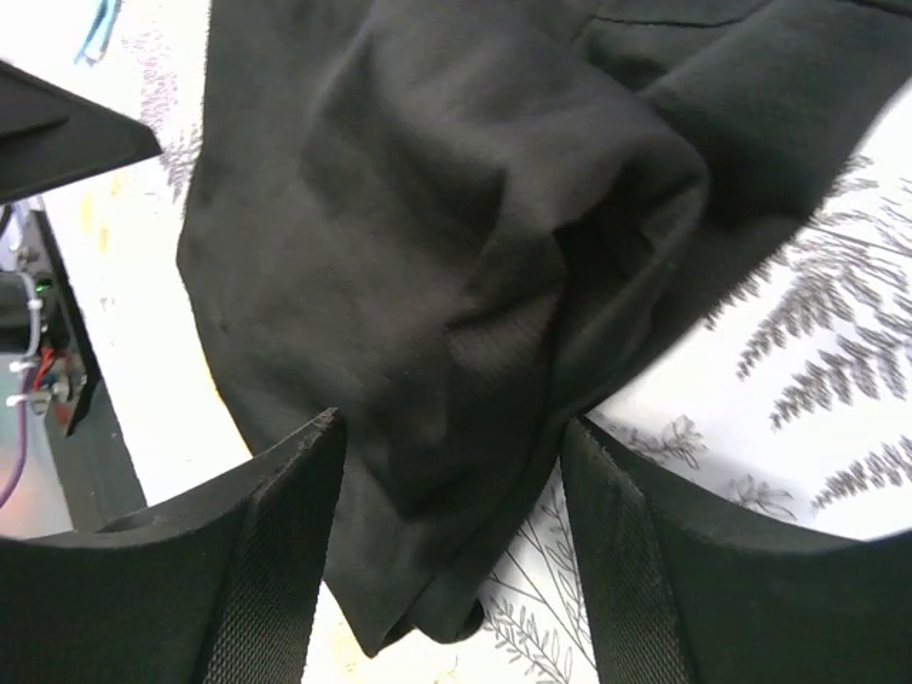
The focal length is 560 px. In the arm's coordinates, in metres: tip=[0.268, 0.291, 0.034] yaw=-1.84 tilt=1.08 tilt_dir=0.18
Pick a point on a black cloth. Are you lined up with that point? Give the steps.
Black cloth: pixel (463, 207)
Where the gripper would land, going straight down: (451, 420)
Offset right in the image: about 0.029 m
Offset up in the image: about 0.045 m
Image right, in the arm's axes = (cos(yaw), sin(yaw)) = (cos(-1.84), sin(-1.84)) = (-0.266, -0.964)
Image up, in the arm's axes = (-sin(yaw), cos(yaw)) = (0.964, -0.266)
Move = offset right * image right + offset up * image up = 0.029 * (-0.266, -0.964) + 0.045 * (0.964, -0.266) = (0.036, -0.040) m
Target = tip + move = (0.268, 0.291) + (0.036, -0.040) = (0.304, 0.251) m
Distance to move = sqrt(0.036^2 + (-0.040)^2) = 0.054 m
Lined up (within 0.02 m)? 0.054 >= 0.02, so no
